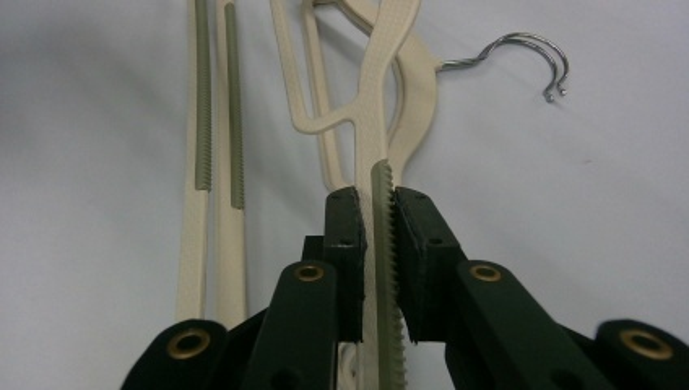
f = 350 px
<question>does the camera sit more than 10 cm from pixel (104, 283)</question>
<answer>yes</answer>
<question>what is distance of pixel (511, 64) to the camera
(in centimetres)</question>
<answer>approx. 22.1 cm</answer>
<question>Find the distance between pixel (267, 121) and the camera. (in centimetres)</question>
<answer>approx. 20.3 cm</answer>
<question>Measure pixel (267, 121) to pixel (397, 168), straight line. (in centimetres)</question>
<answer>approx. 7.9 cm</answer>
<question>Which is farther away in this picture, pixel (511, 262) or pixel (421, 91)?</question>
<answer>pixel (421, 91)</answer>
<question>Pixel (392, 316) closer than pixel (397, 168)?</question>
<answer>yes</answer>
<question>how far between pixel (511, 64) and pixel (392, 316)
(in centimetres)</question>
<answer>approx. 20.0 cm</answer>
